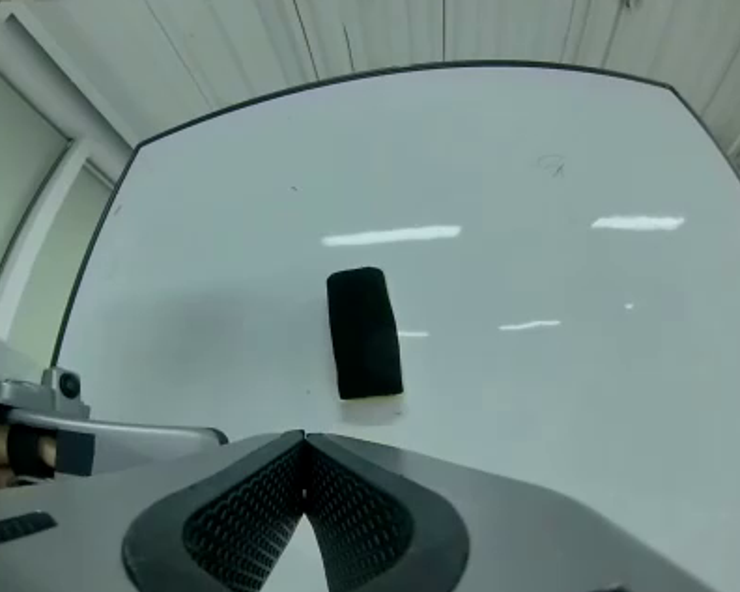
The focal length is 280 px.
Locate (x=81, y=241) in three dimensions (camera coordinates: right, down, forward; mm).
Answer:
(-1793, -344, 1184)

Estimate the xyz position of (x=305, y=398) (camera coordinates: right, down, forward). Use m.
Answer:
(-0.055, 0.093, 0.240)

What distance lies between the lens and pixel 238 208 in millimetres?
345

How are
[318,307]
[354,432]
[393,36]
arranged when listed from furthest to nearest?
[393,36] → [318,307] → [354,432]

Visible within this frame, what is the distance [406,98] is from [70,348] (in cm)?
69.0

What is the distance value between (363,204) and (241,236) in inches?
6.15

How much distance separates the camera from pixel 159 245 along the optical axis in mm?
346

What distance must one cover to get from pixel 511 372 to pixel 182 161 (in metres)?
0.597

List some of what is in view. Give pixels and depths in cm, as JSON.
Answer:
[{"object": "eraser", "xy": [365, 333], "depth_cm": 25.0}]

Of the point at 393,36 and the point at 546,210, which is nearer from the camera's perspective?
the point at 546,210

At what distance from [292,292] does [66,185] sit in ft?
6.940

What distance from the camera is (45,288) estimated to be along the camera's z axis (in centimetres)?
95.0

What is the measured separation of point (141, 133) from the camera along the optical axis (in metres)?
1.228

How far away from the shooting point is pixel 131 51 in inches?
32.41

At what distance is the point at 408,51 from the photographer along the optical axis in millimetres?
1196

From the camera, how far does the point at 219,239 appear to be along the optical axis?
32.8 centimetres

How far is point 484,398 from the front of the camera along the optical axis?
22.6 centimetres

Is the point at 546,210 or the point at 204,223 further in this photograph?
the point at 204,223
